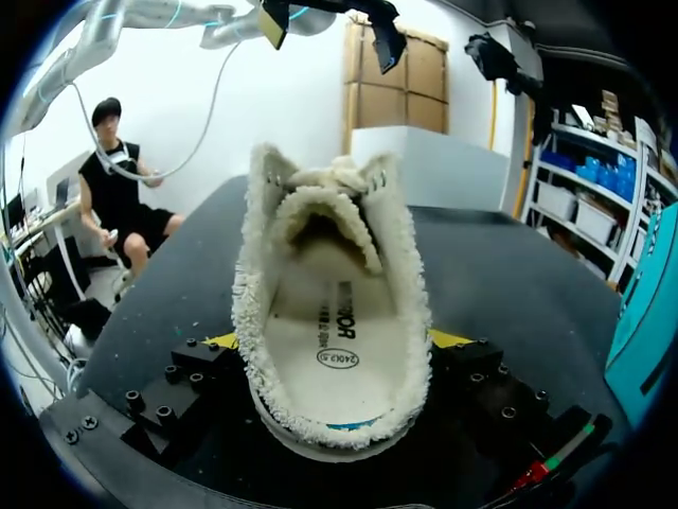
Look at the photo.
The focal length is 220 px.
Point (305, 301) and the shoe located at (337, 266) differ in depth, and the closer of them is point (305, 301).
The 3D distance between point (350, 352) and the shoe located at (337, 266) comes to 65 mm.
The z-distance from the camera to the pale printed insole located at (334, 355) is 85 mm.
In camera coordinates, point (266, 90) has a depth of 1160 mm.
The depth of point (485, 115) exceeds that of point (393, 263) by 1325 mm.
The nearer to the camera, of point (350, 352) and point (428, 276), is point (350, 352).
